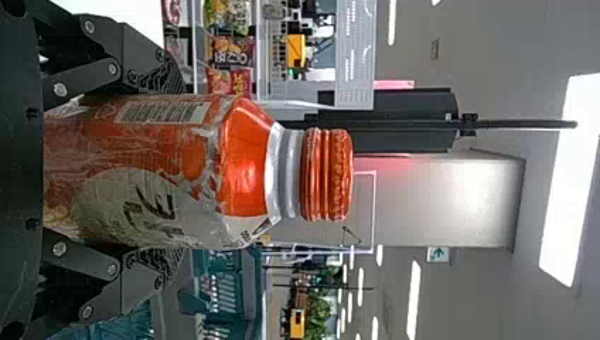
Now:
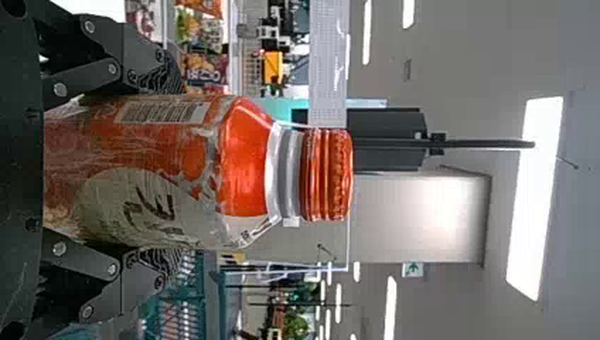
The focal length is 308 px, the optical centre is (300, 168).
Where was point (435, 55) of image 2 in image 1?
[466, 33]
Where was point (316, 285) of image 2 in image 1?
[338, 269]
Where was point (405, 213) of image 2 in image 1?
[432, 196]
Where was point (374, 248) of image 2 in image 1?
[398, 231]
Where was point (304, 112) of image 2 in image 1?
[331, 94]
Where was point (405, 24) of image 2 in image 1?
[434, 2]
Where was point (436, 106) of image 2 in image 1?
[466, 87]
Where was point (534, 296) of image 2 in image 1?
[568, 282]
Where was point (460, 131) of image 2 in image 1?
[494, 110]
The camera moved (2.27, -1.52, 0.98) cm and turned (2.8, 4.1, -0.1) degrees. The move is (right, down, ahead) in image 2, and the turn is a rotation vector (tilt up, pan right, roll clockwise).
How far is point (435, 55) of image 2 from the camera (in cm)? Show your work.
In image 1: (466, 33)
Lens distortion: small
With the camera's turn undone = (466, 33) rotated by (-2.8, -4.1, 0.1) degrees = (436, 55)
Parallax in x = 436 − 435 = 1 px, too small to triangulate
Depth by eye ≈ 347.4 cm
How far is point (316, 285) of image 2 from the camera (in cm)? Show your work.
In image 1: (338, 269)
Lens distortion: small
With the camera's turn undone = (338, 269) rotated by (-2.8, -4.1, 0.1) degrees = (316, 285)
Parallax in x = 316 − 316 = 0 px, too small to triangulate
Depth by eye ≈ 725.7 cm
